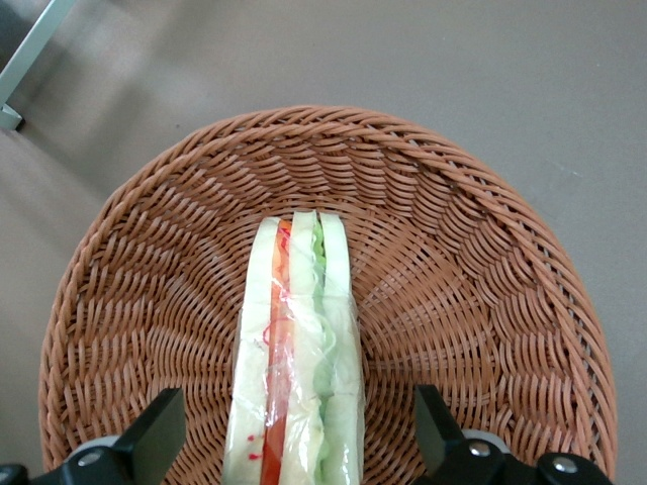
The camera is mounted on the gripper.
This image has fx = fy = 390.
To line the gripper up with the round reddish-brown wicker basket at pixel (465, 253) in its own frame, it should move 9.0 cm right and 4.0 cm up.
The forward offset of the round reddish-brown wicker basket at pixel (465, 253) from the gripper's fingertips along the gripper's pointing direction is 6.2 cm.
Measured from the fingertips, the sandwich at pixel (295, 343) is 1.4 cm away.
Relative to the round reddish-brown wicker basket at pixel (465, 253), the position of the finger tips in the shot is lower.
